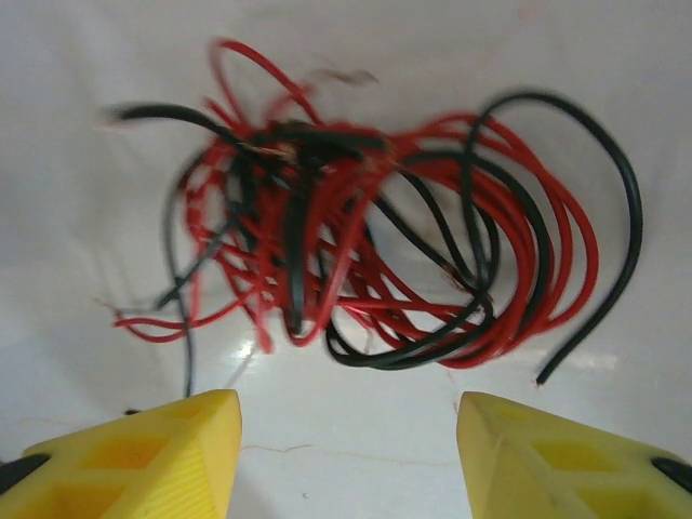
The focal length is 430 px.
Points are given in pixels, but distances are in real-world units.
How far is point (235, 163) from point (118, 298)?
0.136 meters

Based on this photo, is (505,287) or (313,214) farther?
(505,287)

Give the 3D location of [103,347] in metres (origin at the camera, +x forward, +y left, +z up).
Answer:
(0.250, 0.143, -0.052)

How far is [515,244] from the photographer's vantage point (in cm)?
13.2

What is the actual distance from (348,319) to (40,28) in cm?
20.5

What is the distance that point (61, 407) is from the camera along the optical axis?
286mm

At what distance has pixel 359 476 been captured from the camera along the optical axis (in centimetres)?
19.9

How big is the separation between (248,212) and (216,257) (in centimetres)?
4.5

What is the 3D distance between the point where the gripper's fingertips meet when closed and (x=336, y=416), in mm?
109

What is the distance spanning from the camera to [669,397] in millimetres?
139

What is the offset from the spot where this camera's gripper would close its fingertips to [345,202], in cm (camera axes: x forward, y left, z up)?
(3.6, 0.1, 5.1)

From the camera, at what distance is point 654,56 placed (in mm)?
118

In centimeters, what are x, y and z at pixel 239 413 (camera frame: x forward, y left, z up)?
(9.5, 2.3, -3.5)

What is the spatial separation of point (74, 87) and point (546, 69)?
0.211m

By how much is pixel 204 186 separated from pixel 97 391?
17.7cm

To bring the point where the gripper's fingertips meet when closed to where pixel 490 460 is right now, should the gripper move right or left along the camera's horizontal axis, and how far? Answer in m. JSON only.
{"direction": "right", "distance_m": 0.025}

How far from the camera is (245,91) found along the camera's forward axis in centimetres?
17.1

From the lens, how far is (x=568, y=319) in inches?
5.56

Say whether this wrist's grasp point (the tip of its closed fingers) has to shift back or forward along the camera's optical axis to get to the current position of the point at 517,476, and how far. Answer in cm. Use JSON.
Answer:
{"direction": "back", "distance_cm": 3.0}

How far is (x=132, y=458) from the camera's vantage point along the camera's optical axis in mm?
73

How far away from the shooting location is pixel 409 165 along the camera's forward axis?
0.128 meters

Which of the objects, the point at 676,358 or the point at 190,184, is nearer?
the point at 676,358

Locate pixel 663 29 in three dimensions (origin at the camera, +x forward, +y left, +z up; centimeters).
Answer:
(11.6, -8.8, 6.3)

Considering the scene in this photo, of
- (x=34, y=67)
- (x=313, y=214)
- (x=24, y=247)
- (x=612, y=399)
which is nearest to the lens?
(x=313, y=214)

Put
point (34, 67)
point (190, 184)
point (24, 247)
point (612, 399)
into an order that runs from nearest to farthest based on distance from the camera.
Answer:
point (612, 399), point (190, 184), point (34, 67), point (24, 247)

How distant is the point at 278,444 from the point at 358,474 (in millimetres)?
43

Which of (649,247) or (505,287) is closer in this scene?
(649,247)
